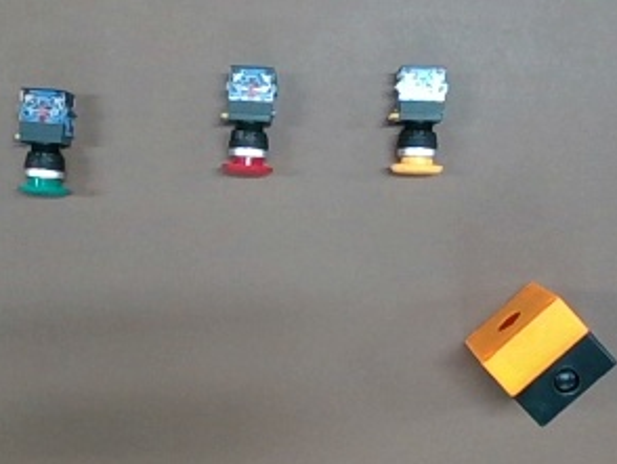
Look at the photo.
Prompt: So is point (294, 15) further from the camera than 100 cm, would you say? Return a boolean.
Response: false

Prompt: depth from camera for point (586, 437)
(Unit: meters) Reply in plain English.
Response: Relative to the camera, point (586, 437) sits at a depth of 0.652 m.

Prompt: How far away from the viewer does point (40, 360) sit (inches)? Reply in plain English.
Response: The camera is separated from point (40, 360) by 25.4 in.

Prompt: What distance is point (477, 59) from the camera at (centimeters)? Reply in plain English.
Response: The distance from the camera to point (477, 59) is 62.4 cm.

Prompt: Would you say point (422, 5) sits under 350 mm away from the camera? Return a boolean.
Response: false

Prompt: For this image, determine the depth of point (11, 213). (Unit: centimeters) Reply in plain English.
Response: The z-distance from the camera to point (11, 213) is 63.5 cm.

